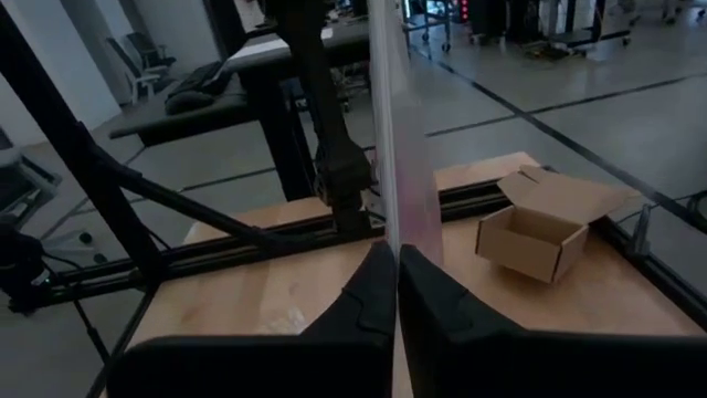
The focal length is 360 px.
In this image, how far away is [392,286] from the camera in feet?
0.250

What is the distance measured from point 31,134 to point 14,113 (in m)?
0.245

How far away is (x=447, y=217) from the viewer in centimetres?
62.0

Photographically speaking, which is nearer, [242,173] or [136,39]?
[242,173]

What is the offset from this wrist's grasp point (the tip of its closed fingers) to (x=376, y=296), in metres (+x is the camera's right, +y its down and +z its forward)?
(-0.007, 0.001, -0.038)

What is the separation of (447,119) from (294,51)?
8.439 ft

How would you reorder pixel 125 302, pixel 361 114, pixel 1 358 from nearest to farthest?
1. pixel 125 302
2. pixel 1 358
3. pixel 361 114

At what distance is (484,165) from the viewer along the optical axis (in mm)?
741

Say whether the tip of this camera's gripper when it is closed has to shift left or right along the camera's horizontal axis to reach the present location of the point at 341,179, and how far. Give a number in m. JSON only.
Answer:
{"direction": "left", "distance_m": 0.034}

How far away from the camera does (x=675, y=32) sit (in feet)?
11.633

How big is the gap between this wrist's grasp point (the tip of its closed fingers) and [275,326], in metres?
0.438

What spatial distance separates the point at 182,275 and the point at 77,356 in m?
1.254

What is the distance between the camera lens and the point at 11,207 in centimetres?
168.2

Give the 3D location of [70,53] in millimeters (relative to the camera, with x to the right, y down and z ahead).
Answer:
(-3190, -1636, 3945)

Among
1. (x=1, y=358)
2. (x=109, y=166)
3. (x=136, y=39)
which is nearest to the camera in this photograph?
(x=109, y=166)

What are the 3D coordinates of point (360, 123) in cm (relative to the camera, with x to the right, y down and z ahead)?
(3.1, -66.6, 308.5)

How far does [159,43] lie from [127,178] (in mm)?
5050

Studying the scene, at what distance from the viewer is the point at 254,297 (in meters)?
0.556

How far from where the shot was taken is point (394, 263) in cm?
9.0

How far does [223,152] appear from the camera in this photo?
10.698 feet

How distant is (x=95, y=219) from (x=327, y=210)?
2.581m

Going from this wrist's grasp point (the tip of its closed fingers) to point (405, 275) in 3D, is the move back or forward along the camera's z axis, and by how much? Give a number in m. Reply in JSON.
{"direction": "back", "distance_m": 0.026}

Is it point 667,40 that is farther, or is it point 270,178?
point 667,40

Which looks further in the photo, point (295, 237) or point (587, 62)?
point (587, 62)

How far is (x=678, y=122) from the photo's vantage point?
2147mm

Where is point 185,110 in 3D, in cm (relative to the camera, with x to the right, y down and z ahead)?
(-42.8, -22.6, 88.8)

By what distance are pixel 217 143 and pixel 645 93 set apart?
11.784 ft
